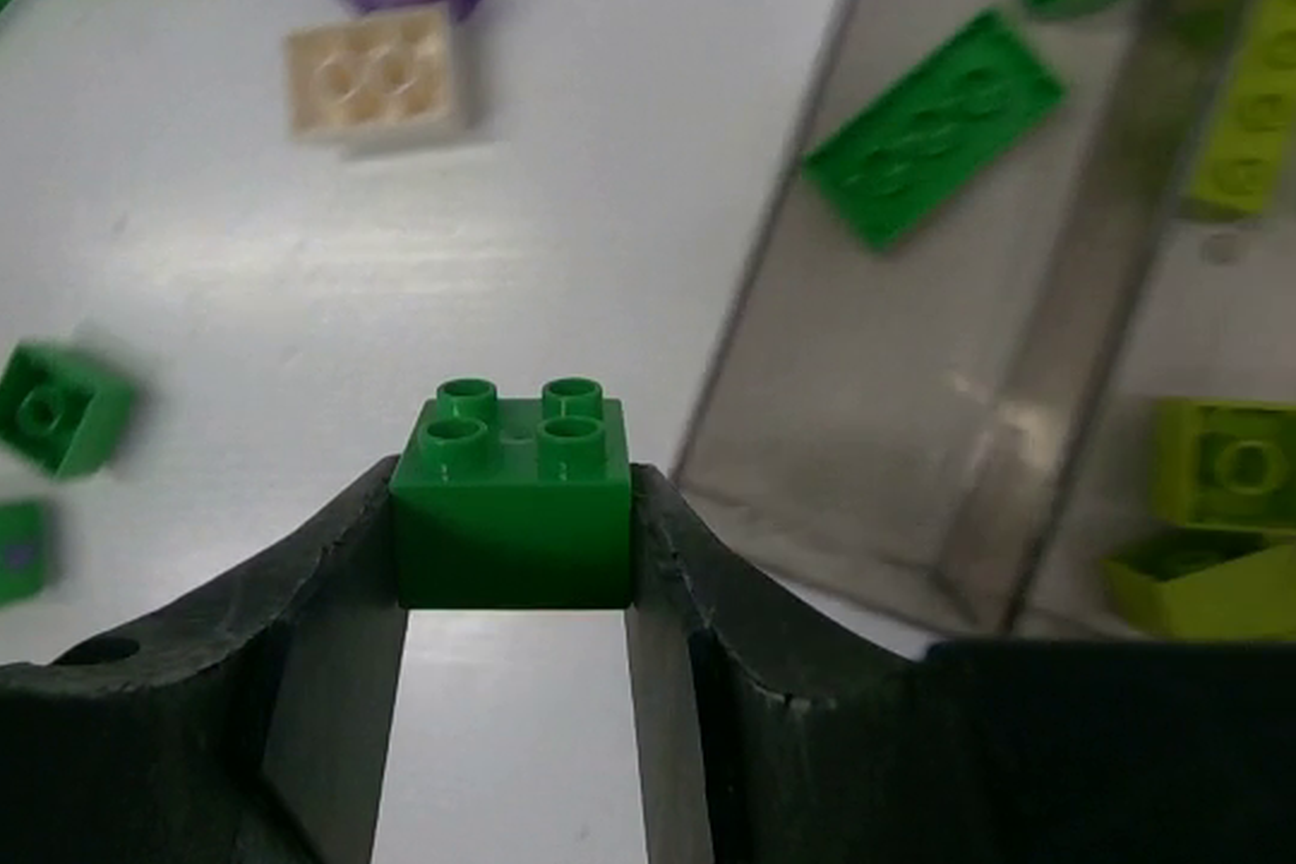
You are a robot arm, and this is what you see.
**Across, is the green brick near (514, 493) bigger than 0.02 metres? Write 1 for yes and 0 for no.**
1

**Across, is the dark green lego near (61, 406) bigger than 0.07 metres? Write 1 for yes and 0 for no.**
0

